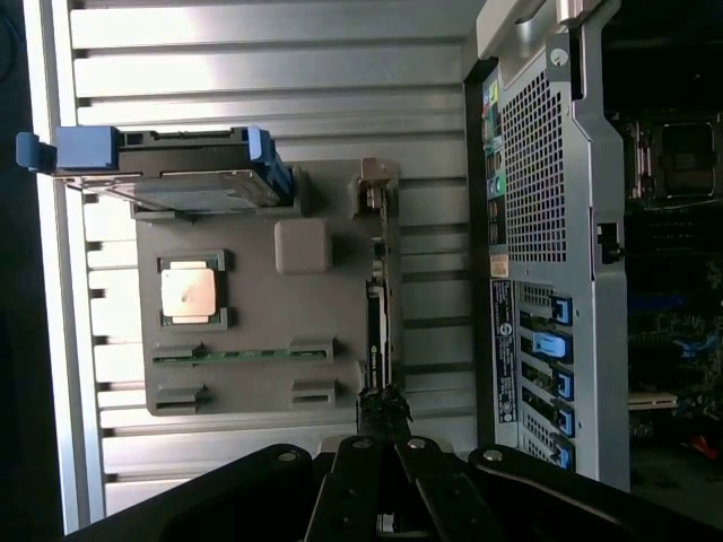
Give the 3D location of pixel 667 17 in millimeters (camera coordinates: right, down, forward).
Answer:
(222, -188, 319)

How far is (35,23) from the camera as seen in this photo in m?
0.362

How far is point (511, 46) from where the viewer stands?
29.3 centimetres

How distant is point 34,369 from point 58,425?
1130mm

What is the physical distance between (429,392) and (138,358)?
9.85 inches

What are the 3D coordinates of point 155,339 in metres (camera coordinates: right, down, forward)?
(-0.170, 0.052, 0.366)

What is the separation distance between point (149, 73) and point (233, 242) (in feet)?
0.520

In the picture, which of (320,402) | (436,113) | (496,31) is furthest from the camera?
(436,113)

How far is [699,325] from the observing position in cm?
37.0

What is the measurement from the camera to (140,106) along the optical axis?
370 mm

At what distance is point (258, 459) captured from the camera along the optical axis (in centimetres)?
9.8

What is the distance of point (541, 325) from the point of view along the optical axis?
329 millimetres

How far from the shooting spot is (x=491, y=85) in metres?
0.336

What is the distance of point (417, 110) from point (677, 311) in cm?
27.6

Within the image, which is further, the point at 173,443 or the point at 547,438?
the point at 173,443

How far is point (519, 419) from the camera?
14.48 inches

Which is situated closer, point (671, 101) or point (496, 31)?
point (496, 31)

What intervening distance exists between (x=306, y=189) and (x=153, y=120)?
0.144m

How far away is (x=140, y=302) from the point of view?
1.204 feet

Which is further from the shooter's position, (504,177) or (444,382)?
(444,382)

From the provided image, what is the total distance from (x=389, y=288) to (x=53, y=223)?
29.0cm

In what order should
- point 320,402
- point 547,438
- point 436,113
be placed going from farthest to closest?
point 436,113 > point 320,402 > point 547,438

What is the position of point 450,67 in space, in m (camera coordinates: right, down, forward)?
(0.076, -0.177, 0.374)
